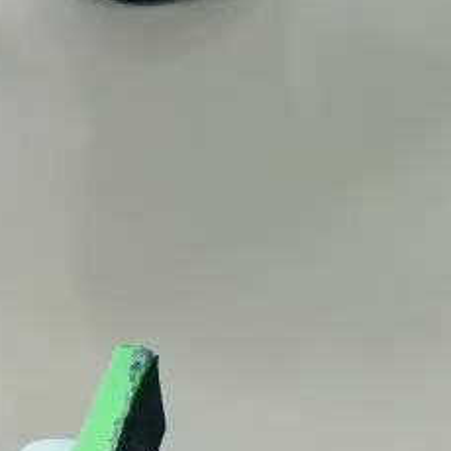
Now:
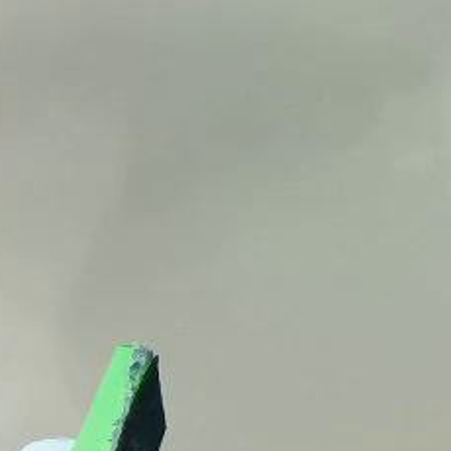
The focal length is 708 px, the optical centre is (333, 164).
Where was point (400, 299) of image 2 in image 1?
out of view
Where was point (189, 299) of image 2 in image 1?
[234, 431]
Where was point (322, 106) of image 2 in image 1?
[353, 198]
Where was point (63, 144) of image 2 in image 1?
[77, 260]
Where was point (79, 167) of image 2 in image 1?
[98, 288]
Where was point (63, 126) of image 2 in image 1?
[74, 238]
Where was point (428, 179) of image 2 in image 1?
out of view
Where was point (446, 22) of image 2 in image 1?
out of view
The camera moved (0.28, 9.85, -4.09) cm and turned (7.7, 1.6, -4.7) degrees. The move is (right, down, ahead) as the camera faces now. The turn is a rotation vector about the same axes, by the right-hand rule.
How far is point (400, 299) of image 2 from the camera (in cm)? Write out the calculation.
In image 1: out of view, so can't triangulate
Depth ≈ 33.9 cm
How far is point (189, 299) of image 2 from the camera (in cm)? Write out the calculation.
In image 1: (234, 431)
Lens distortion: too large to triangulate
Depth ≈ 34.0 cm
